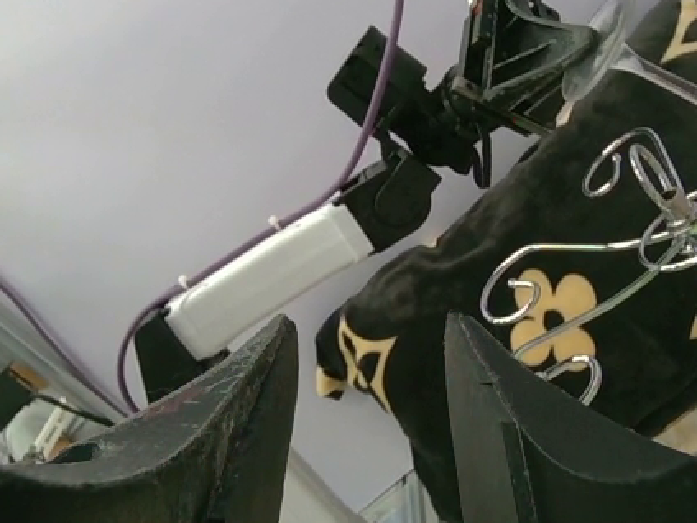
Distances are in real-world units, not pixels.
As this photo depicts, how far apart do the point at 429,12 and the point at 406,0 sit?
0.03 m

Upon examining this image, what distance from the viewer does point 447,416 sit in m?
0.73

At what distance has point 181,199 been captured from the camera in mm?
857

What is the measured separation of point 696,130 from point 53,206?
2.540 feet

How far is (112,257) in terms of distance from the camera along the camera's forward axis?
0.89 meters

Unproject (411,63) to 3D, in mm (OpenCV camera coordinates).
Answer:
(50, -156, 501)

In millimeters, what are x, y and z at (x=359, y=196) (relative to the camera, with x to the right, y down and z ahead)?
(9, -53, 520)

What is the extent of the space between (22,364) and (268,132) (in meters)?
0.47

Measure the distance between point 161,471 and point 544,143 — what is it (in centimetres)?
70.9

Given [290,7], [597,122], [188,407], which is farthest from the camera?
[290,7]

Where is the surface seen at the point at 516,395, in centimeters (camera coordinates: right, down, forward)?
(2.5, 2.0, 9.4)

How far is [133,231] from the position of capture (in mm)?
875

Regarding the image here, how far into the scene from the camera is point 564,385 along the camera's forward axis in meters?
0.65

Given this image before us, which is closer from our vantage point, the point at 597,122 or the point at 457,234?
the point at 597,122

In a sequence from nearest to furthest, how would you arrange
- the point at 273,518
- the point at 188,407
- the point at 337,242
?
the point at 188,407, the point at 273,518, the point at 337,242

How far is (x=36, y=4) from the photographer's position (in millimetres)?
784

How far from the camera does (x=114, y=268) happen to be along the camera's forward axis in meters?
0.89

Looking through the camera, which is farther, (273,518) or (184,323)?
(184,323)

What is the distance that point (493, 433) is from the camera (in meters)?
0.09

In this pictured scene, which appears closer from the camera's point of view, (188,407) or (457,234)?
(188,407)

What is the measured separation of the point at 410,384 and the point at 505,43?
41.6cm

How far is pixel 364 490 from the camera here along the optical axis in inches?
39.43

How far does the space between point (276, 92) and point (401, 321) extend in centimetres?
32.3
